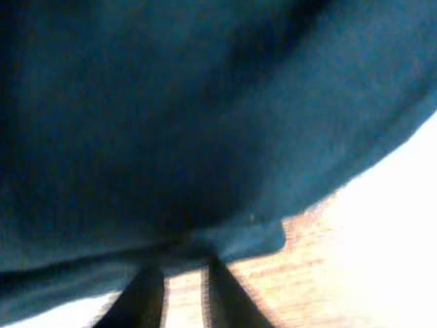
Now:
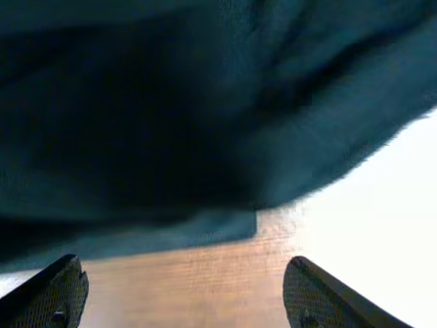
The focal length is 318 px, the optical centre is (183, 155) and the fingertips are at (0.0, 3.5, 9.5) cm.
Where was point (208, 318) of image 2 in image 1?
out of view
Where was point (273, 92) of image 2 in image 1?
[251, 30]
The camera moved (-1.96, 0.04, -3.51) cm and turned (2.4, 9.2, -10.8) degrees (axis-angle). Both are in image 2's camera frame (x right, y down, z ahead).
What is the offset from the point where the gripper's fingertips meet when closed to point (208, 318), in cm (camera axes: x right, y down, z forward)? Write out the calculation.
In image 1: out of view, so can't triangulate
Depth by eye: about 15.3 cm
Right of the camera = (x - centre x) * depth / focal length = (208 - 183) * 15.3 / 318 = 1.2 cm
Down from the camera = (y - centre y) * depth / focal length = (318 - 155) * 15.3 / 318 = 7.8 cm
From the fingertips = (right, down, depth) - fingertips = (1.2, 7.8, 15.3) - (0.0, 3.5, 9.5) = (1.2, 4.3, 5.8) cm
Between the fingers? no
